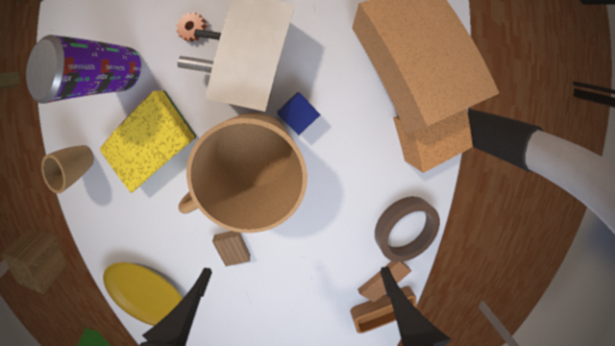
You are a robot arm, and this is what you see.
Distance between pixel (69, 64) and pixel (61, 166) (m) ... 0.140 meters
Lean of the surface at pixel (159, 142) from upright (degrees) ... 90 degrees
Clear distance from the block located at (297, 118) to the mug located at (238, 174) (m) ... 0.004 meters
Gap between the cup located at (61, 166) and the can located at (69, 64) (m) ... 0.084 meters
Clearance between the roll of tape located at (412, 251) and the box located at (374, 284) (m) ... 0.007 meters
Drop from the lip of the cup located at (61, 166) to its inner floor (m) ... 0.064 meters
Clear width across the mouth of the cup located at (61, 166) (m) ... 0.041 meters
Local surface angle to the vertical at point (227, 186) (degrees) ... 3 degrees
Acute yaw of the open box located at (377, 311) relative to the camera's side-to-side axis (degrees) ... 16 degrees
